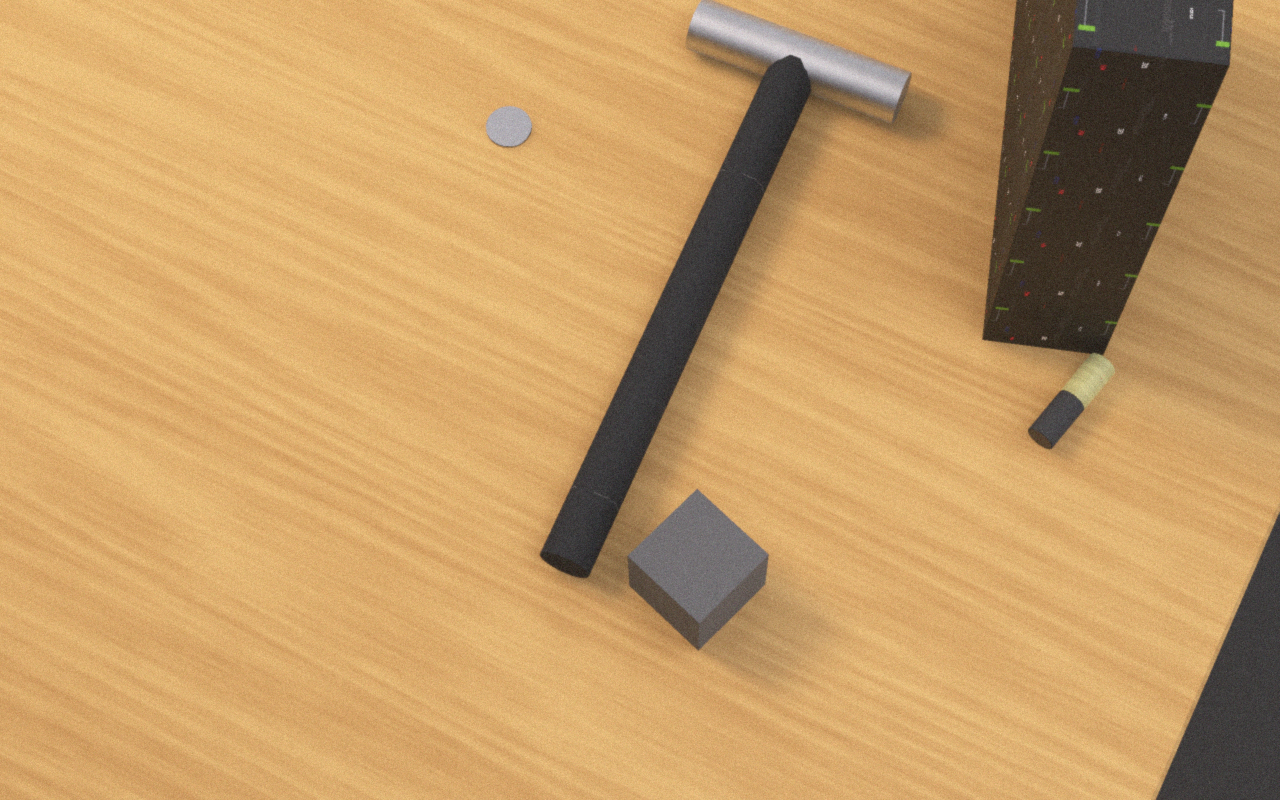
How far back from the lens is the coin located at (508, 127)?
1.153 metres

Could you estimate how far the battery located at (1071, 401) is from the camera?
1.081 metres

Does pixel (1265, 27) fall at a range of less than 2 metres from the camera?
Yes

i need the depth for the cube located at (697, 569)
1.022 metres

